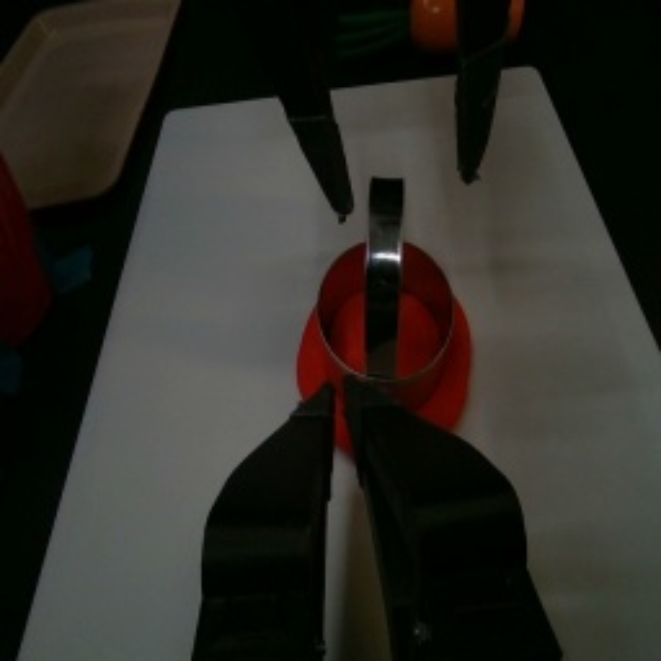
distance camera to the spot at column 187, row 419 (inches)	7.1
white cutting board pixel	column 207, row 311
